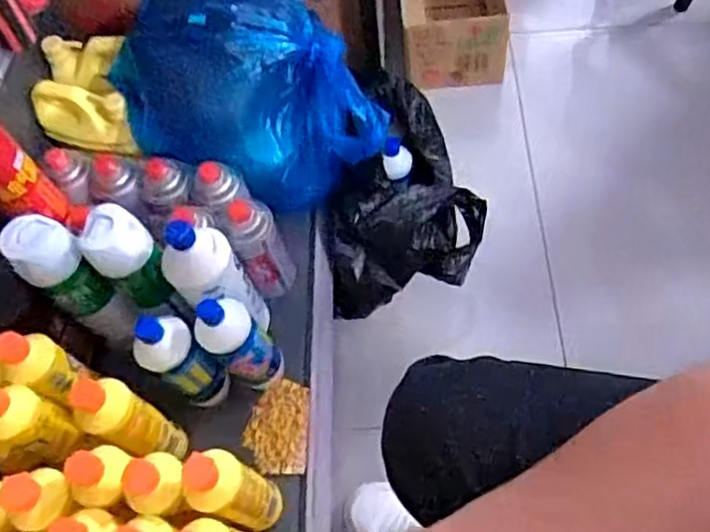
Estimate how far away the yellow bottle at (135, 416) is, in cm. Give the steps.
Endpoints: (68, 392), (189, 446)
Physical size ≈ 14.0 cm
Size in the image = √((189 - 68)² + (446 - 392)²) = 133 px
Focal length ≈ 660 px
Depth = focal length × physical size / size in the image = 660 × 14.0 / 133 = 69.5 cm
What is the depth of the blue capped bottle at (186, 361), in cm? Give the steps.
Endpoints: (135, 325), (228, 390)
Physical size ≈ 13.1 cm
Size in the image = √((228 - 135)² + (390 - 325)²) = 113 px
Depth = focal length × physical size / size in the image = 660 × 13.1 / 113 = 76.5 cm
